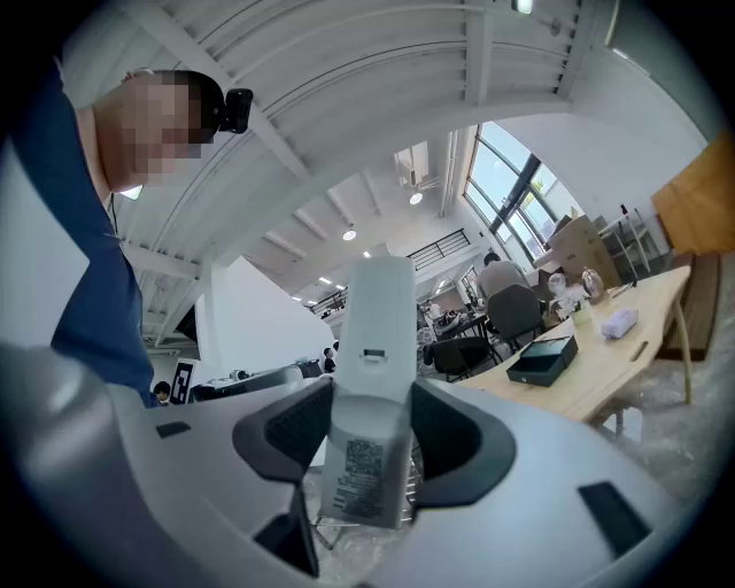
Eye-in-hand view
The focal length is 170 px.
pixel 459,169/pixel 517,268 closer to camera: pixel 517,268
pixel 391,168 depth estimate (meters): 5.13
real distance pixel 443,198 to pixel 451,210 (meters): 1.08
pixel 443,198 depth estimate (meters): 6.04
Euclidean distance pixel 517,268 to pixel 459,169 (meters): 5.30
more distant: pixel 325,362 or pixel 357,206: pixel 357,206
